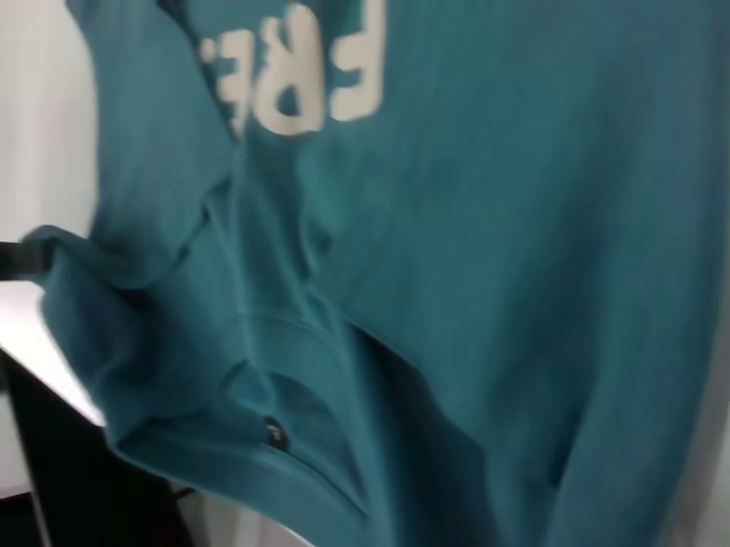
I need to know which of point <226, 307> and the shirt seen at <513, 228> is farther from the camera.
point <226, 307>
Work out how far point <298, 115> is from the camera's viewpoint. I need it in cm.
30.4 cm
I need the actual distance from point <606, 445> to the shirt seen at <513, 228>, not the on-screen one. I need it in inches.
2.8 in
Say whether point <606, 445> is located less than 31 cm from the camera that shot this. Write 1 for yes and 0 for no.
1
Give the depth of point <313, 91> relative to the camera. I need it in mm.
296 mm
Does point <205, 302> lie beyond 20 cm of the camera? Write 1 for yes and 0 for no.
1
